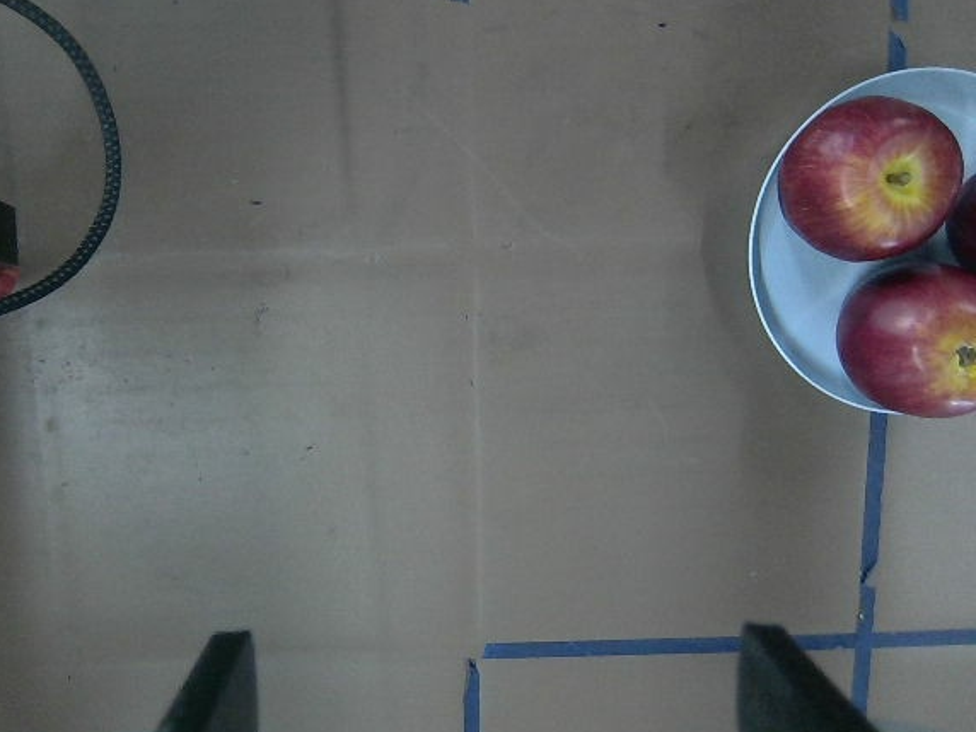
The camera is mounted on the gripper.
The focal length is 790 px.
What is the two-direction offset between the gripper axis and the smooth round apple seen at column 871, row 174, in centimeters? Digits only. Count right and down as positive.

[18.8, -12.3]

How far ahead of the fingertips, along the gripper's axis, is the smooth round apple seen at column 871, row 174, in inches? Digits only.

8.7

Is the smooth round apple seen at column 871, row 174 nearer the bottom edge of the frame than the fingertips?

no

